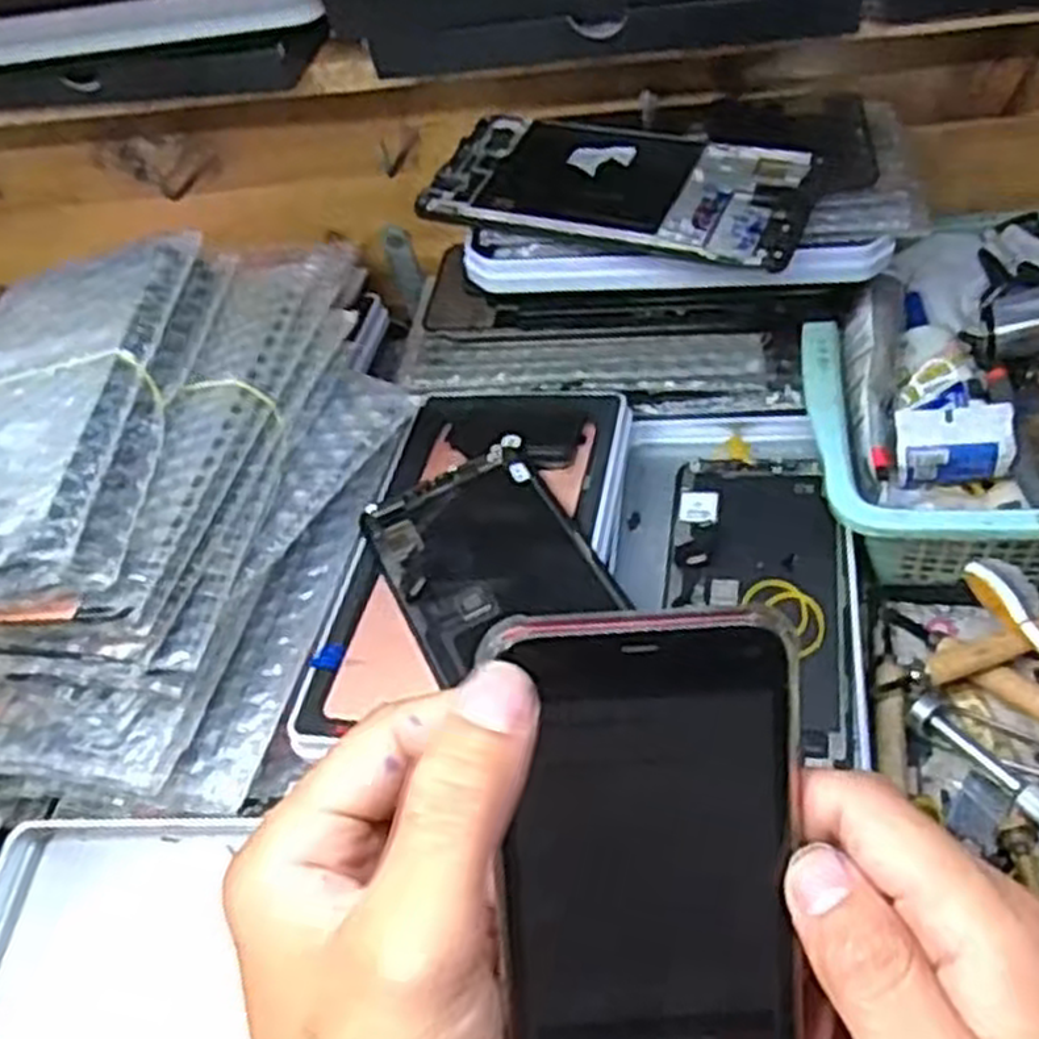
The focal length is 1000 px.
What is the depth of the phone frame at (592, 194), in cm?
40.7
